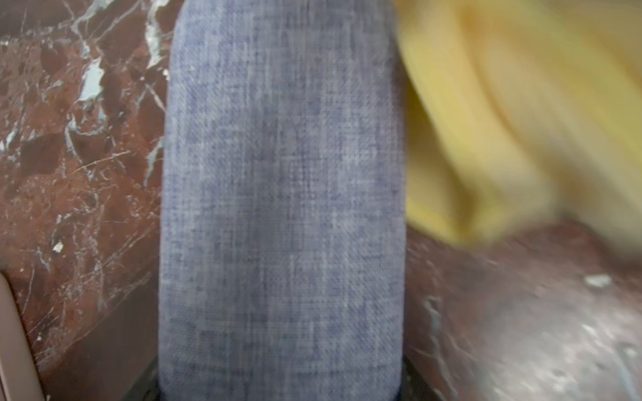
### Estimate depth: the blue-grey fabric eyeglass case @ (x=283, y=203). Report lengths in millimetres. Return JSON.
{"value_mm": 69}

### Estimate depth: the surface at (x=574, y=364). Report lengths in millimetres. Return JSON.
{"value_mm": 95}

### Estimate depth: the surface at (x=57, y=199). Report lengths in millimetres. Return JSON.
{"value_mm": 141}

### Estimate depth: the surface at (x=374, y=185). Report lengths in millimetres. Return JSON.
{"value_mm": 74}

### Estimate depth: the surface at (x=118, y=201). Report lengths in millimetres. Return JSON.
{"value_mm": 132}

### Estimate depth: the surface at (x=84, y=242). Report lengths in millimetres. Return JSON.
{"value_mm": 135}

